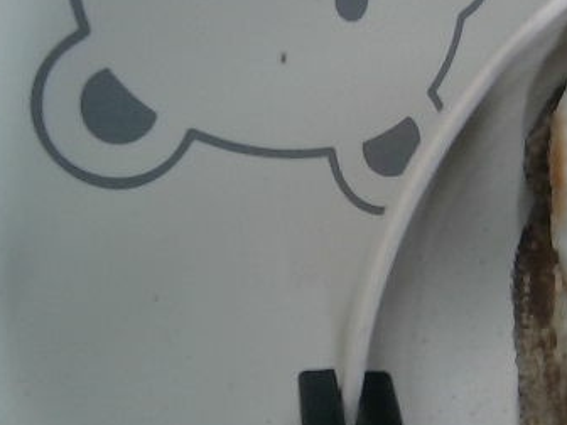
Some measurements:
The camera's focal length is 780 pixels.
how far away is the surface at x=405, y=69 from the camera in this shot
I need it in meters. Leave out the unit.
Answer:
0.198
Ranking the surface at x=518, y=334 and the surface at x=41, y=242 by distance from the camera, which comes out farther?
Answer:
surface at x=518, y=334
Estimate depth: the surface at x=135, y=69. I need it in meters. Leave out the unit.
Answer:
0.177
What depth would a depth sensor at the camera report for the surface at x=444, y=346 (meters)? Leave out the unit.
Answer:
0.201
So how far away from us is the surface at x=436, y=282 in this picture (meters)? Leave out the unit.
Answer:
0.197
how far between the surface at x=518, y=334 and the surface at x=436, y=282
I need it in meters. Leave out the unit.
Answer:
0.029
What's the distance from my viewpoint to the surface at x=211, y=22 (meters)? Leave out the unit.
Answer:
0.181
